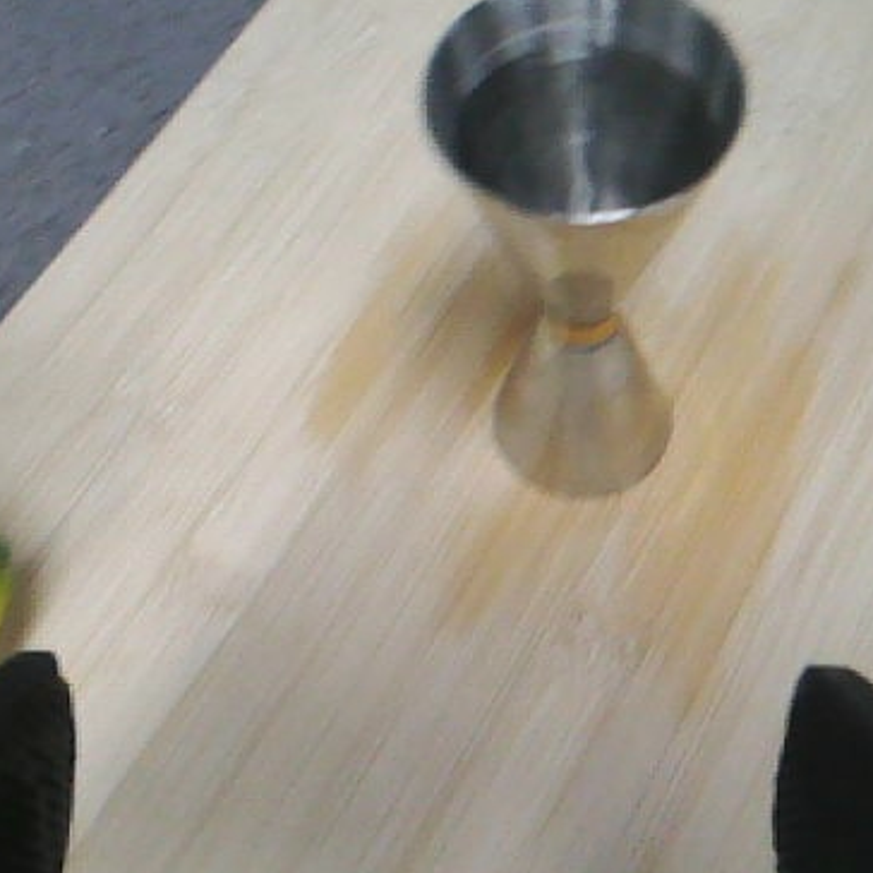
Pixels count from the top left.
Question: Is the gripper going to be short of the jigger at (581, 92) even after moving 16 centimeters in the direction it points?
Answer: no

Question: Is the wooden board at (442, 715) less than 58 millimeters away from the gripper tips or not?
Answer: no

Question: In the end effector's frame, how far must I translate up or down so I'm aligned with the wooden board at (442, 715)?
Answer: down: 7.5 centimeters

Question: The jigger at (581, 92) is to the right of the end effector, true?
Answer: yes

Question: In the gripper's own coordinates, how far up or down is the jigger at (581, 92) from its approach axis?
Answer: up: 5.2 centimeters

